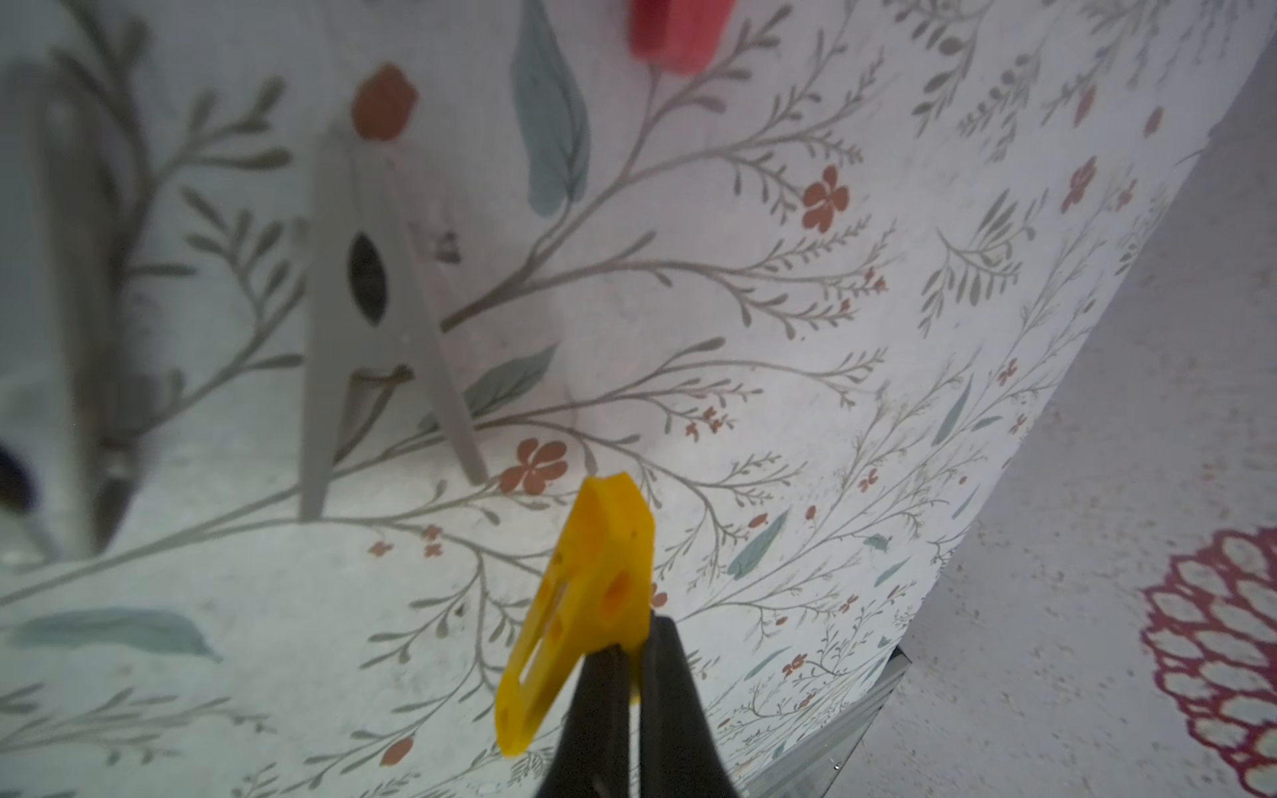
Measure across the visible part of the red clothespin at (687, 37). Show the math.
Real size ≈ 1.4 cm
Opposite edges: (630, 37), (720, 37)
Size in pixels = 720 − 630 = 90 px
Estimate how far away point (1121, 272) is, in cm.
21.7
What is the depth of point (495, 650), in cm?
12.7
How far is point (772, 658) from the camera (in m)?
0.239
